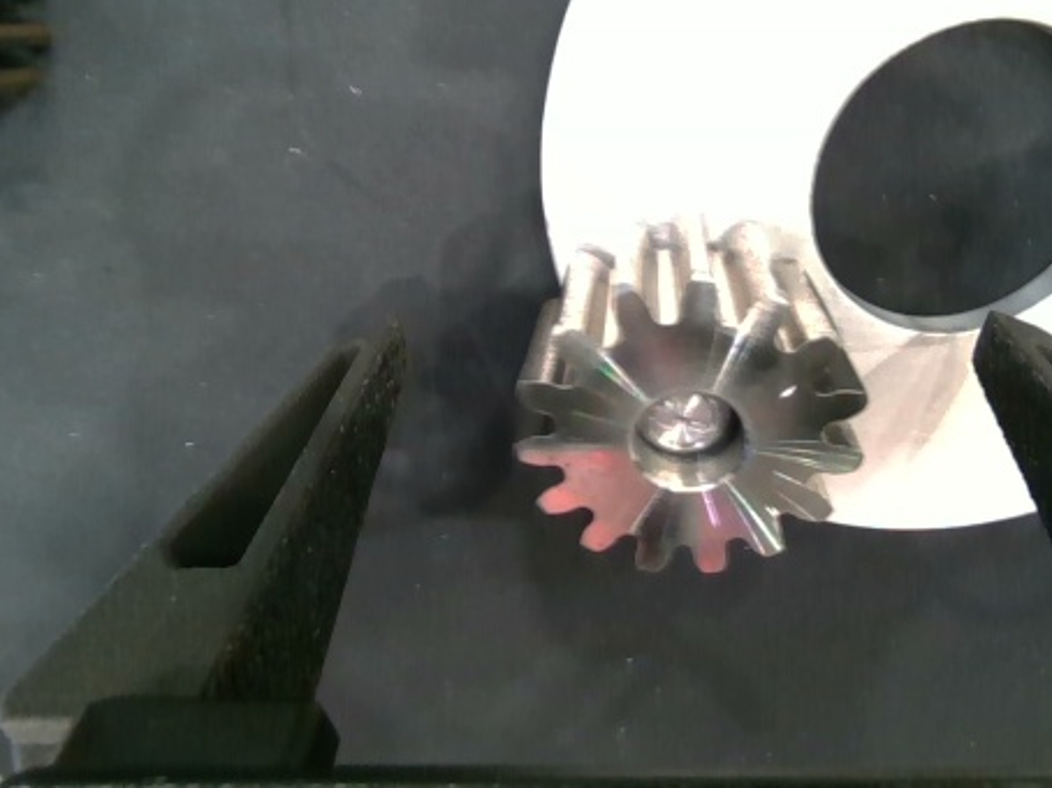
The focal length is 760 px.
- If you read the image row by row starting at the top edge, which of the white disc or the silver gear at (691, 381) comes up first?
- the white disc
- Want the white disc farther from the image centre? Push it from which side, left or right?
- left
